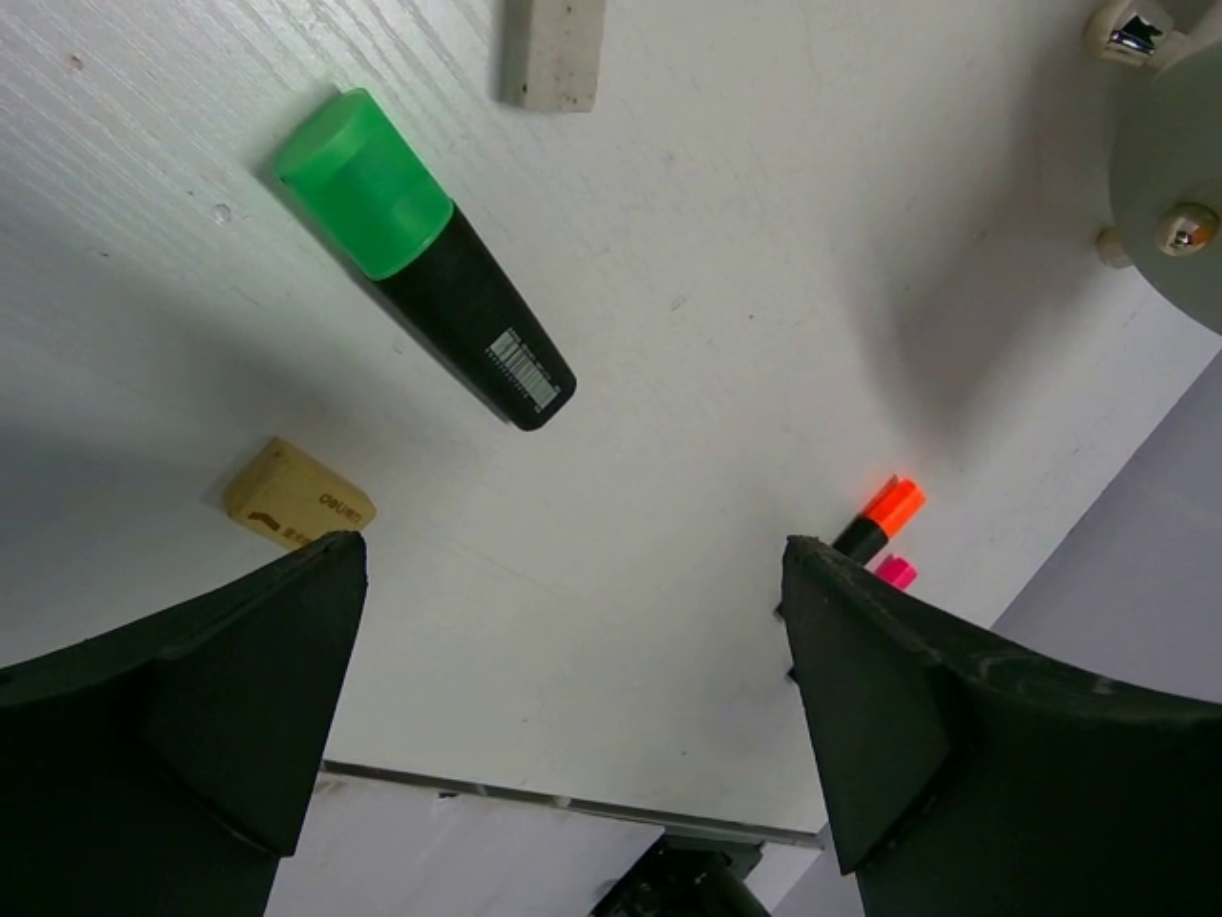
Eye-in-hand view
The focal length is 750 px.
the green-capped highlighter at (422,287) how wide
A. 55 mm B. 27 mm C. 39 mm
B. 27 mm
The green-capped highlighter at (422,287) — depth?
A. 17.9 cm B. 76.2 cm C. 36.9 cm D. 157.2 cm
A. 17.9 cm
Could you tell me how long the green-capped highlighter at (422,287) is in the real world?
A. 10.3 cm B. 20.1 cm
A. 10.3 cm
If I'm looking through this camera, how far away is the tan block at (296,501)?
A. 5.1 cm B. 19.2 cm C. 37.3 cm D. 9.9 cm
B. 19.2 cm
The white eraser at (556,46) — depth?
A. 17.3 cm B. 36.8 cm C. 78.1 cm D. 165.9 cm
A. 17.3 cm
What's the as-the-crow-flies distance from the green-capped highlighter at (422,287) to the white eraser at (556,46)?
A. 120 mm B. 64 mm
B. 64 mm
